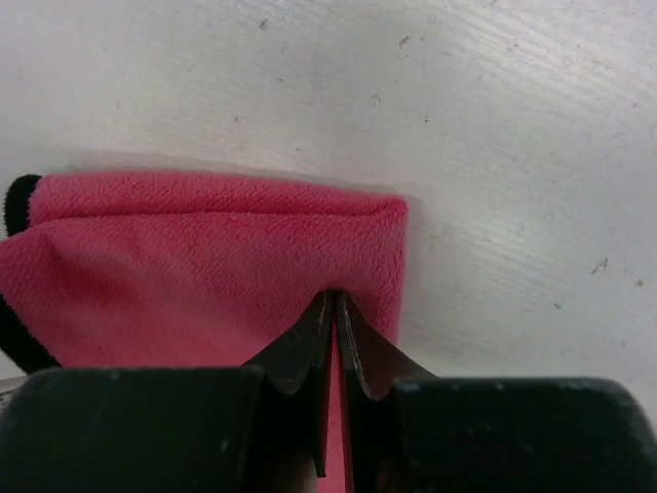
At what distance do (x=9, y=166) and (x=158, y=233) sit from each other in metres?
0.079

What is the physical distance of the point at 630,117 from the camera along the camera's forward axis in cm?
12.0

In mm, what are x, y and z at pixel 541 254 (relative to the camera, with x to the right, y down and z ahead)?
(72, 0, 142)

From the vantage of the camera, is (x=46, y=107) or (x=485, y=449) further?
(x=46, y=107)

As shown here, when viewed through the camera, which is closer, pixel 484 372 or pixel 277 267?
pixel 277 267

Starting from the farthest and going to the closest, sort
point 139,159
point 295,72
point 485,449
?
1. point 139,159
2. point 295,72
3. point 485,449

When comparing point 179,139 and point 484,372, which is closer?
point 179,139

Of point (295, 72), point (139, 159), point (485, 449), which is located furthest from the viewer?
point (139, 159)

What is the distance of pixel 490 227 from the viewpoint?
141 mm

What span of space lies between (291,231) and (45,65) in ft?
0.345

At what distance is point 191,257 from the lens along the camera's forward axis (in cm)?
14.1

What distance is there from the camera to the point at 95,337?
0.532 feet

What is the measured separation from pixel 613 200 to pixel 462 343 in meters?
0.074

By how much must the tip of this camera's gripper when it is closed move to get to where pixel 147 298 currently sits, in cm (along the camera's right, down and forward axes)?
(-7.1, -0.1, 0.4)

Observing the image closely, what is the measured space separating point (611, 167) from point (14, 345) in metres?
0.212

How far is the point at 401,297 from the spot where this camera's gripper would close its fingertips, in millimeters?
28

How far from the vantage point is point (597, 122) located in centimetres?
12.2

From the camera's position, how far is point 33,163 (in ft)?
0.519

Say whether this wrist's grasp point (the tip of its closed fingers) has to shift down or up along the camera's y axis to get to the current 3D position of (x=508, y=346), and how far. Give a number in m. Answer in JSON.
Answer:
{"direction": "down", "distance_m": 0.019}

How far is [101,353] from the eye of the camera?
0.554 feet

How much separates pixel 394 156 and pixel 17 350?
152 mm

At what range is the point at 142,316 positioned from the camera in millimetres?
160

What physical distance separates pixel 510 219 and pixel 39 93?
0.573 feet

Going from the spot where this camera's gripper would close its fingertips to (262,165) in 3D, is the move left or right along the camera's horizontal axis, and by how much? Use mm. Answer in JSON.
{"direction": "left", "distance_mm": 25}

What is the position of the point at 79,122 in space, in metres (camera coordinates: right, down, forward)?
(-0.095, -0.048, 0.148)

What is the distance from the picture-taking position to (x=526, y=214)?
0.137 m

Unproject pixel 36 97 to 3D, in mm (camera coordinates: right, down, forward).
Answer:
(-110, -57, 146)
